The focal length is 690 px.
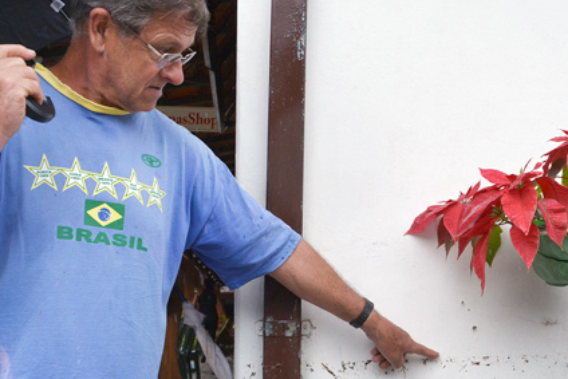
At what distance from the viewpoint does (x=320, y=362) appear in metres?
2.02

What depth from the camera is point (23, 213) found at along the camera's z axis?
1478mm

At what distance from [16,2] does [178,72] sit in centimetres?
98

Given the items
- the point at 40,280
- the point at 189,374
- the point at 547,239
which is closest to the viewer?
the point at 40,280

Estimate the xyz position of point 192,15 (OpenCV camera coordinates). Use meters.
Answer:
(-0.20, -0.40, 1.63)

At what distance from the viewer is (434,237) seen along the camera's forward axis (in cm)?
209

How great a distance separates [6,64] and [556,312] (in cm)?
167

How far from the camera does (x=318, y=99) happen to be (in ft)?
6.89

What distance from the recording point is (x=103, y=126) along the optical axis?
1620 millimetres

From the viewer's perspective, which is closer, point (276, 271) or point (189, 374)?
point (276, 271)

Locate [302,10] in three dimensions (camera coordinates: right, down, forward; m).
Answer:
(0.06, -0.53, 2.07)

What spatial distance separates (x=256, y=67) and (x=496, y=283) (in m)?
0.99

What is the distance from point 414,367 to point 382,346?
179 mm

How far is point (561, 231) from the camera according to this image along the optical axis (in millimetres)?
1687

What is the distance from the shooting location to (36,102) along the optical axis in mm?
1400

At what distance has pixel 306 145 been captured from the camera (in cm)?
209

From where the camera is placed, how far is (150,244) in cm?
159

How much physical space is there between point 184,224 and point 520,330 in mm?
1096

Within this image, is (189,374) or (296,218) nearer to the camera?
(296,218)

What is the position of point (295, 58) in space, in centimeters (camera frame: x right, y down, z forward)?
(4, -38, 205)

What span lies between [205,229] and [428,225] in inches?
26.8

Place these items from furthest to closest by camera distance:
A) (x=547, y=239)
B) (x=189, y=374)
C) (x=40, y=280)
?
(x=189, y=374) > (x=547, y=239) > (x=40, y=280)

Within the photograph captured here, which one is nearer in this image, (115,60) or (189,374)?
(115,60)
